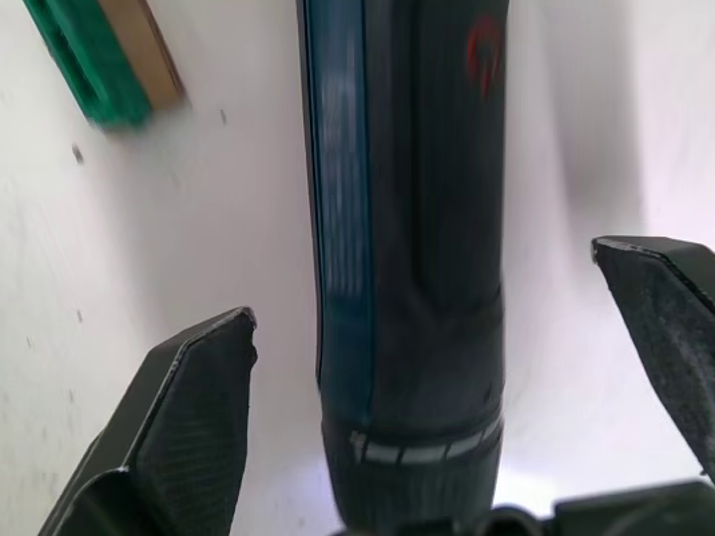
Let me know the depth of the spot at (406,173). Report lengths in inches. From the lens, the spot at (406,173) is about 3.4 inches away.
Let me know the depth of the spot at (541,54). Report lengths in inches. From the lens, the spot at (541,54) is about 4.0 inches away.
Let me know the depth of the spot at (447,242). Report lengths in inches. From the lens, the spot at (447,242) is about 3.6 inches away.
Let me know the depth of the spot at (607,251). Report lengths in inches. From the lens, the spot at (607,251) is about 4.1 inches away.
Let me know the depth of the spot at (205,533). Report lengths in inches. From the lens, the spot at (205,533) is about 3.0 inches away.
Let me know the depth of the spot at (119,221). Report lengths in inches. From the lens, the spot at (119,221) is about 5.3 inches away.
